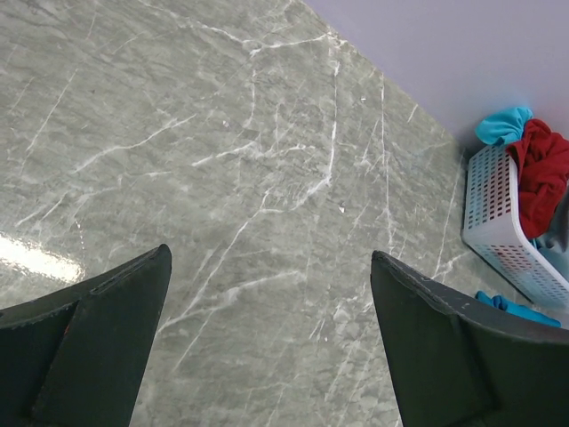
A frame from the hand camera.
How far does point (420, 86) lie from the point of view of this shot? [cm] 59.8 cm
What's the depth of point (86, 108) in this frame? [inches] 11.7 in
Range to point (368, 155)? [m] 0.502 m
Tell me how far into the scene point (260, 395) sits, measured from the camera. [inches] 12.5 in
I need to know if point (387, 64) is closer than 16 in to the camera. nope
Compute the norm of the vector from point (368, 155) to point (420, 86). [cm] 20.1 cm
